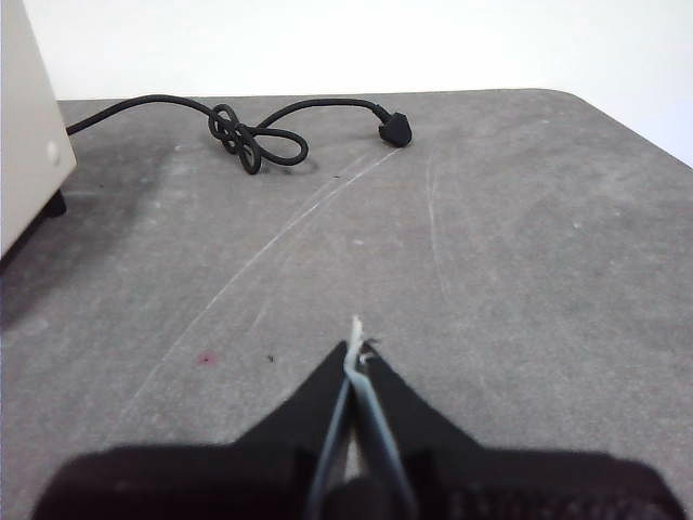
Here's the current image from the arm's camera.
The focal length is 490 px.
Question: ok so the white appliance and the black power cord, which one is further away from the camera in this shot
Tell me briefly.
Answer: The black power cord is deeper.

